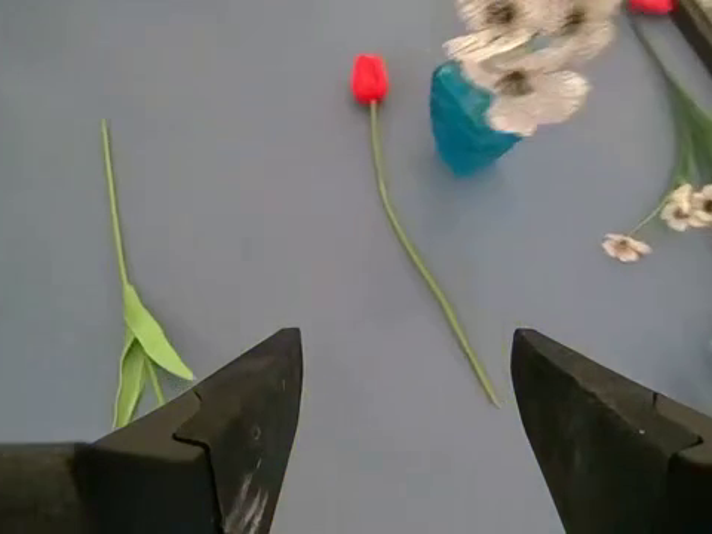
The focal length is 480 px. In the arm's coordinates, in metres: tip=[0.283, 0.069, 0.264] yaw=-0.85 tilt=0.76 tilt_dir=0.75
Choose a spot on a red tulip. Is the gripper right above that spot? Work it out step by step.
Red tulip: pixel (370, 74)
Where the gripper would land: (392, 435)
Gap right in the picture ≈ -0.015 m
Gap up in the picture ≈ 0.314 m
Picture right, in the arm's axes = (cos(yaw), sin(yaw)) = (cos(-0.85), sin(-0.85)) = (0.660, -0.751)
Picture up, in the arm's axes = (-sin(yaw), cos(yaw)) = (0.751, 0.660)
Move = gap right * picture right + gap up * picture up = -0.015 * (0.660, -0.751) + 0.314 * (0.751, 0.660) = (0.226, 0.219) m
Target = tip + move = (0.283, 0.069) + (0.226, 0.219) = (0.509, 0.288) m
Distance to move = sqrt(0.226^2 + 0.219^2) = 0.315 m
Lined up (within 0.02 m)? 0.315 >= 0.02, so no
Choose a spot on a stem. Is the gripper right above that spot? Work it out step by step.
Stem: pixel (374, 109)
Where the gripper would land: (392, 435)
Gap right in the picture ≈ -0.011 m
Gap up in the picture ≈ 0.295 m
Picture right, in the arm's axes = (cos(yaw), sin(yaw)) = (cos(-0.85), sin(-0.85)) = (0.660, -0.751)
Picture up, in the arm's axes = (-sin(yaw), cos(yaw)) = (0.751, 0.660)
Move = gap right * picture right + gap up * picture up = -0.011 * (0.660, -0.751) + 0.295 * (0.751, 0.660) = (0.214, 0.203) m
Target = tip + move = (0.283, 0.069) + (0.214, 0.203) = (0.497, 0.272) m
Distance to move = sqrt(0.214^2 + 0.203^2) = 0.295 m
Lined up (within 0.02 m)? 0.295 >= 0.02, so no
